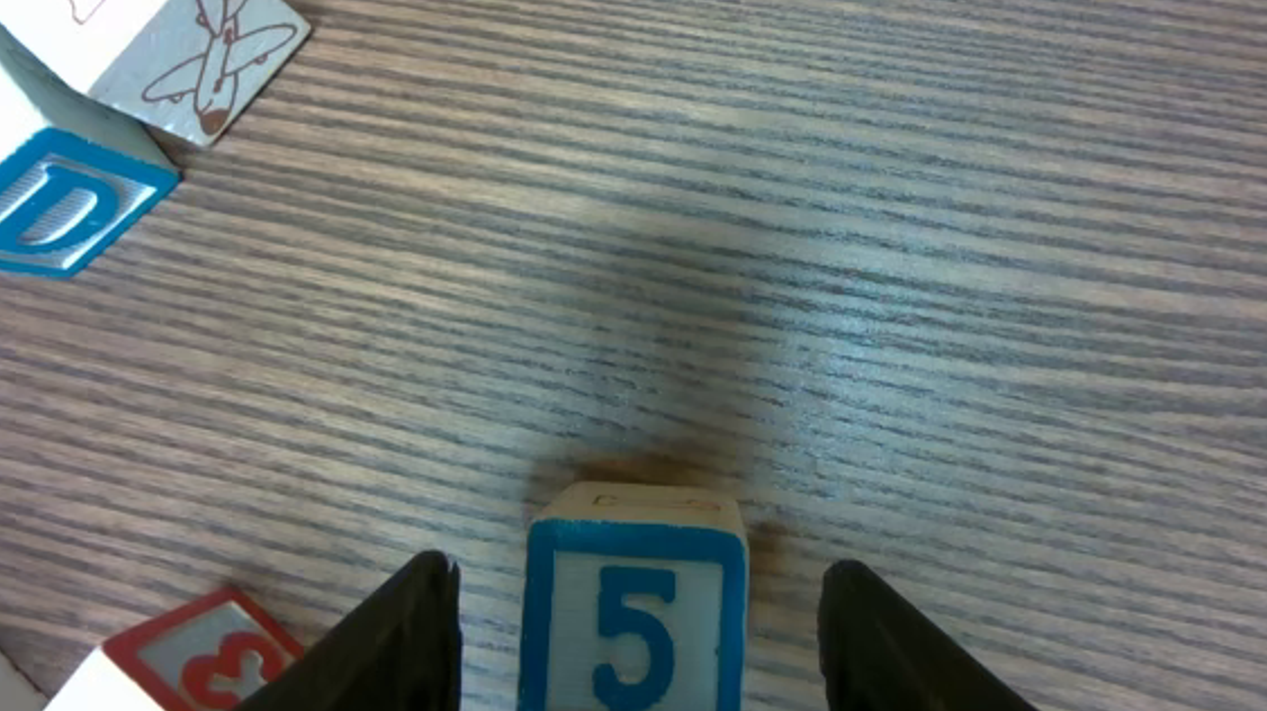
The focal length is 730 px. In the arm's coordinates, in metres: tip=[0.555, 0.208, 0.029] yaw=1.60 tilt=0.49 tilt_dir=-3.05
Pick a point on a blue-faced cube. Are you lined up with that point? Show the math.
Blue-faced cube: pixel (635, 588)
Going straight down, the gripper lands at: (655, 595)
Offset right in the image ≈ -0.003 m
Offset up in the image ≈ 0.001 m
Image right, in the arm's axes = (cos(yaw), sin(yaw)) = (cos(1.60), sin(1.60)) = (-0.029, 1.000)
Image up, in the arm's axes = (-sin(yaw), cos(yaw)) = (-1.000, -0.029)
Move = offset right × image right + offset up × image up = -0.003 × (-0.029, 1.000) + 0.001 × (-1.000, -0.029) = (-0.001, -0.003) m
Target = tip + move = (0.555, 0.208) + (-0.001, -0.003) = (0.554, 0.205) m
Distance to move = √((-0.001)² + (-0.003)²) = 0.003 m
Lined up (within 0.02 m)? 0.003 < 0.02, so yes
